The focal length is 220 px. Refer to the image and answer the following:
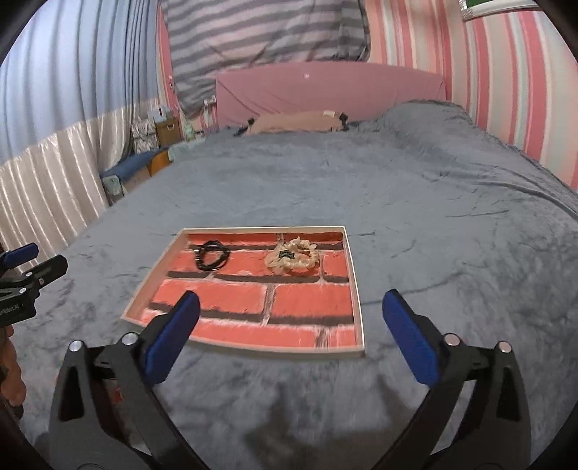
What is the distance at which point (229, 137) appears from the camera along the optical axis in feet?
4.484

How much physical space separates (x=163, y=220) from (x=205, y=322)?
1.265 ft

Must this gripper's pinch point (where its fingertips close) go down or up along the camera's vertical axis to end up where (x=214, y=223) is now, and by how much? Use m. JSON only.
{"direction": "up", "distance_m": 0.051}

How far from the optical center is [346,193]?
1.928 feet

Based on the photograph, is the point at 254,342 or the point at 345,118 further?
the point at 345,118

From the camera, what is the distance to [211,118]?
1870mm

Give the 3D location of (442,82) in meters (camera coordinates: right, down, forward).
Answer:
(1.313, -1.262, 1.248)

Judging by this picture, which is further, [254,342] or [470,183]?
[470,183]

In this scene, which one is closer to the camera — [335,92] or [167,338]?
[167,338]

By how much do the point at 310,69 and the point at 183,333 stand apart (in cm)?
192.8

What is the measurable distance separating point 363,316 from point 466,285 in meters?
0.192

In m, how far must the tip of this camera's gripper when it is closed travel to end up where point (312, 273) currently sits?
0.233

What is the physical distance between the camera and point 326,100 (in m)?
1.544

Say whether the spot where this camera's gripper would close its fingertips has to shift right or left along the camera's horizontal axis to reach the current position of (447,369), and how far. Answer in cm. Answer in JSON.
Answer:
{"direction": "right", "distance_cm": 5.1}

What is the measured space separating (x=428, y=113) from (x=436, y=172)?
2.819ft

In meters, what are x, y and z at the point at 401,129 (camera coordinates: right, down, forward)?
(0.653, -0.579, 1.079)

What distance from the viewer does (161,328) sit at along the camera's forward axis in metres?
0.073

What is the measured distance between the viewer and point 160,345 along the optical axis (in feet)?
0.213

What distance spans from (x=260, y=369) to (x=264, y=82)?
1.927 m

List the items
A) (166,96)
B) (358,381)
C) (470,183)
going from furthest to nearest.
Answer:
1. (166,96)
2. (470,183)
3. (358,381)

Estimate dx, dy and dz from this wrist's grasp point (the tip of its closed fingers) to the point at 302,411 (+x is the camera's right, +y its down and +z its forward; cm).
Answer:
(1.4, 15.7, 5.1)

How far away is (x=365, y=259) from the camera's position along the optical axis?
375mm

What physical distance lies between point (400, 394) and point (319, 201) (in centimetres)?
46.5

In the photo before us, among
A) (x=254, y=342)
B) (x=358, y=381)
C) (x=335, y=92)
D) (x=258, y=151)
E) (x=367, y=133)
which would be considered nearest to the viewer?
(x=358, y=381)

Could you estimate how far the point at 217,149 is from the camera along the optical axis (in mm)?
1132

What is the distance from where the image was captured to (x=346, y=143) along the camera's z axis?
1042 millimetres

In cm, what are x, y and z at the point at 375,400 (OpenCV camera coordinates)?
(9.5, 18.8, 17.8)
